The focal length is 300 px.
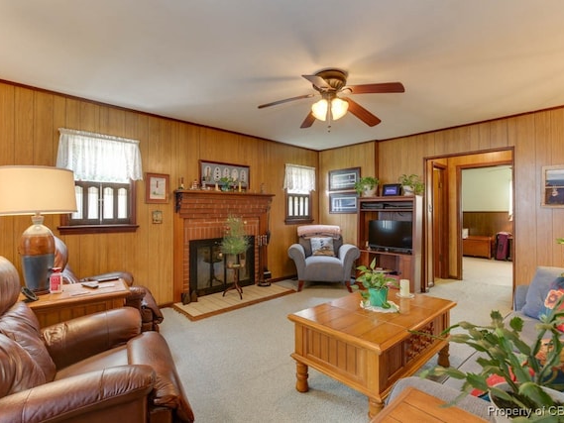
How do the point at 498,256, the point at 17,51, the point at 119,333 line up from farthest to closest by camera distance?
the point at 498,256, the point at 17,51, the point at 119,333

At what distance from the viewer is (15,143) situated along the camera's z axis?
2853mm

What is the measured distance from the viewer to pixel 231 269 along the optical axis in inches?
178

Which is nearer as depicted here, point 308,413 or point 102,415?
point 102,415

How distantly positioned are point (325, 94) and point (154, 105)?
82.0 inches

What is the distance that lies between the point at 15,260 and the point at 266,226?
3.22 meters

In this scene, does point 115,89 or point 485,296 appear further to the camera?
point 485,296

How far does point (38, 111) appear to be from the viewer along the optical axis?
2.98 m

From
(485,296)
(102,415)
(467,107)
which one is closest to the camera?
(102,415)

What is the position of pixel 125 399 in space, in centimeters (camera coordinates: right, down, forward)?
(-57, 69, 107)

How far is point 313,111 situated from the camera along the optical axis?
2722mm

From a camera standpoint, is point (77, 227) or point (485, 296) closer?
point (77, 227)

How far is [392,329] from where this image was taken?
1918 millimetres

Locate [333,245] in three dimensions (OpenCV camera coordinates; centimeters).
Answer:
(90, 59, 519)

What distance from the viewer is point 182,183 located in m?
4.07

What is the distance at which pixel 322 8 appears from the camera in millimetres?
1848

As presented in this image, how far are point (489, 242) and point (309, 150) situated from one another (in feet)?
18.2

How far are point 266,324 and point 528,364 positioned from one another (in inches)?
110

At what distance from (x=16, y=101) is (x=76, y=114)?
0.50 metres

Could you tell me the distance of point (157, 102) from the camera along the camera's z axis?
3369 millimetres

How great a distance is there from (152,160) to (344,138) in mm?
3073

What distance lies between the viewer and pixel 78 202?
3270mm

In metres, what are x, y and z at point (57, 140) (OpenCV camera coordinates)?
(-2.40, -0.76, 3.10)
